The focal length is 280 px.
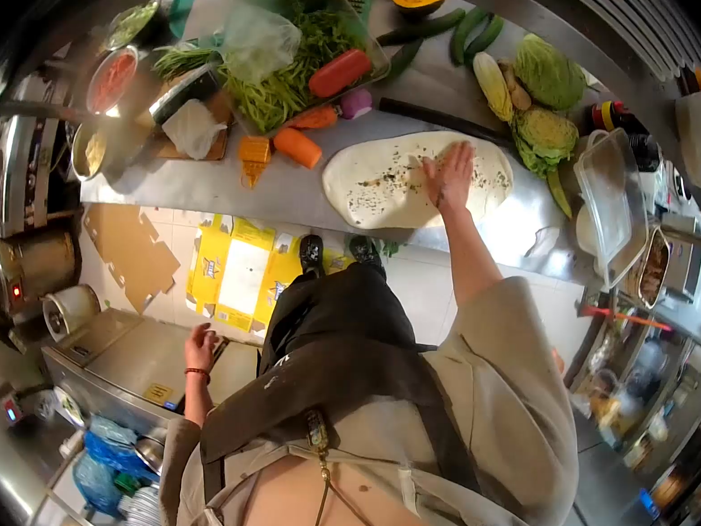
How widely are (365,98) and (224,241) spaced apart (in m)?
1.20

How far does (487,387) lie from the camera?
7.61 inches

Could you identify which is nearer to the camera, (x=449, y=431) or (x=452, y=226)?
(x=449, y=431)

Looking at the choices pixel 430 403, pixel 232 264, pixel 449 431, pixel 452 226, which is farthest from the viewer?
pixel 232 264

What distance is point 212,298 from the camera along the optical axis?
4.993 feet

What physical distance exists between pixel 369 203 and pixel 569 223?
23.36 inches

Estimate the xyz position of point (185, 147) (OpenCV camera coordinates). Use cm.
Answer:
(-33.5, -23.9, 45.6)

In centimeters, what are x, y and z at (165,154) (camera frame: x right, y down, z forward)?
(-42.1, -25.1, 49.2)

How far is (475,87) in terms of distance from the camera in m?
0.50

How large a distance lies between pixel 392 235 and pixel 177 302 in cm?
159.2

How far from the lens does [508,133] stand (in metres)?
0.53

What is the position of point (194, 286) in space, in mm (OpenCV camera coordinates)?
(-965, 135, 1513)

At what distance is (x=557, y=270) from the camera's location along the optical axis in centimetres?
63.1

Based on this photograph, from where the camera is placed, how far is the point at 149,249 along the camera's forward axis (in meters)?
1.43

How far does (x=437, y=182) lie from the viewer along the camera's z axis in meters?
0.49

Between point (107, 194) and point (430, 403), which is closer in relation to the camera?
point (430, 403)

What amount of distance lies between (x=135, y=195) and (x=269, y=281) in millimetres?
1007

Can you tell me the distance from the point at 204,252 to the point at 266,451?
4.940ft

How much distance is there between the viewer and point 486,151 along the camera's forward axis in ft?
1.73

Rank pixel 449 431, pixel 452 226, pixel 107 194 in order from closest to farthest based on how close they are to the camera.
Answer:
pixel 449 431 → pixel 452 226 → pixel 107 194

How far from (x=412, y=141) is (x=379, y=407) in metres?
0.50

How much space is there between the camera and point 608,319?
1623 millimetres
